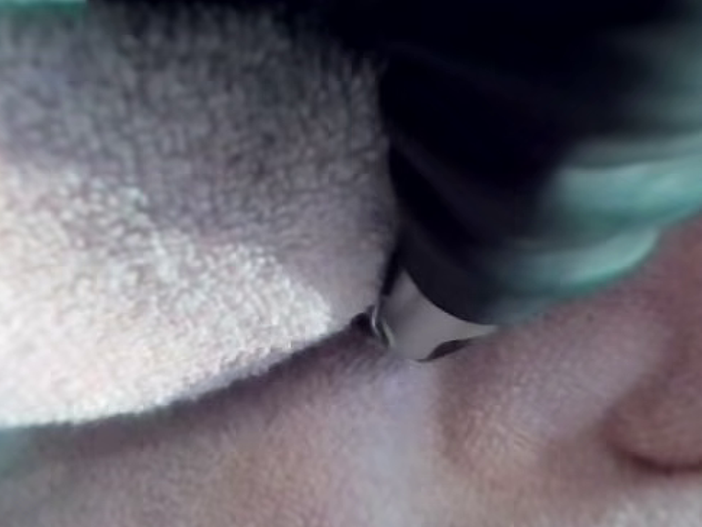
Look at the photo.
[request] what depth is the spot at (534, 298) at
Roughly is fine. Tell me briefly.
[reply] Somewhere near 74mm.
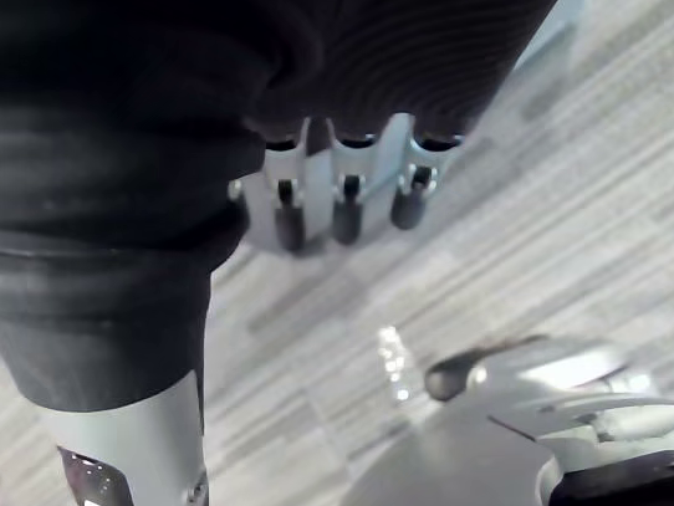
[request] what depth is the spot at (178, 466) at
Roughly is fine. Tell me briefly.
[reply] Somewhere near 68mm.
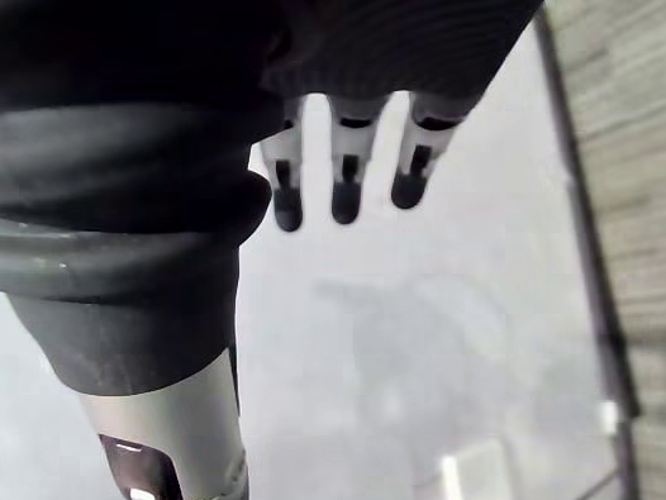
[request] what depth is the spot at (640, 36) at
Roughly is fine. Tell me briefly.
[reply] Somewhere near 534mm.
